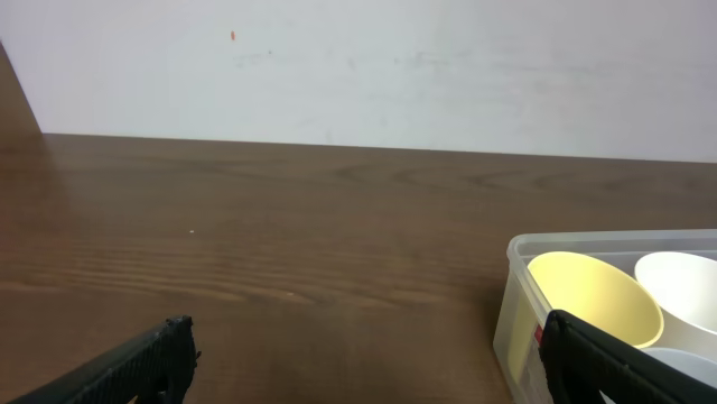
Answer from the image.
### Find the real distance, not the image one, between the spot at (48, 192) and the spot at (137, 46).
23.3cm

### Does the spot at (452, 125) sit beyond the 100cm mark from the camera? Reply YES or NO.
NO

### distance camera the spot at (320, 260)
36.4cm

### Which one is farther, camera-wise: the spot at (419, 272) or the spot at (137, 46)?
The spot at (137, 46)

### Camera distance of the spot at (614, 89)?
53.5cm

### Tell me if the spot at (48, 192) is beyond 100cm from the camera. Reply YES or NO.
NO

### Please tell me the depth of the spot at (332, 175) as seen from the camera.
51.6cm

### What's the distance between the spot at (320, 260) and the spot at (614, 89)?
50.3cm

